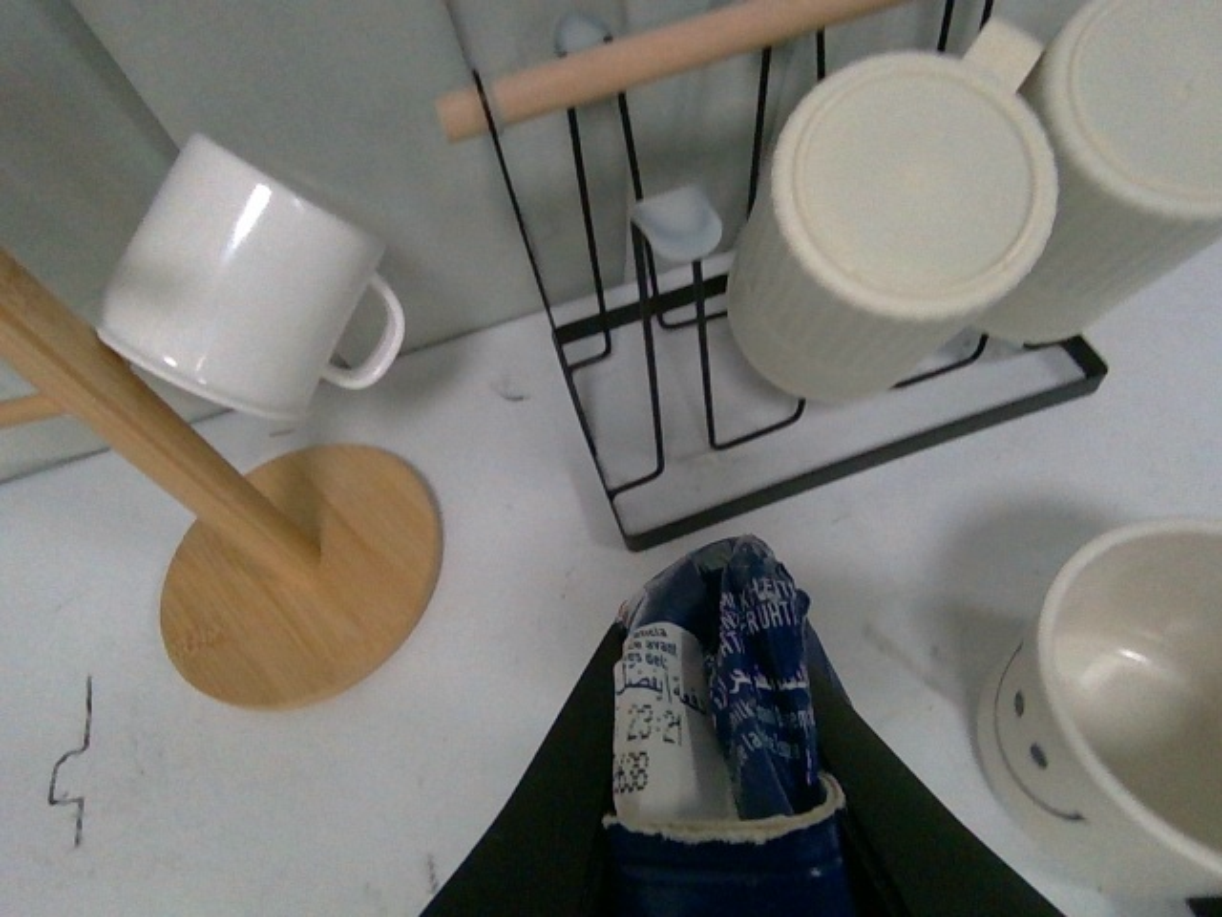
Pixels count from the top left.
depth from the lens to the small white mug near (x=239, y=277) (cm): 22.2
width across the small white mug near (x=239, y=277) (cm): 9.0
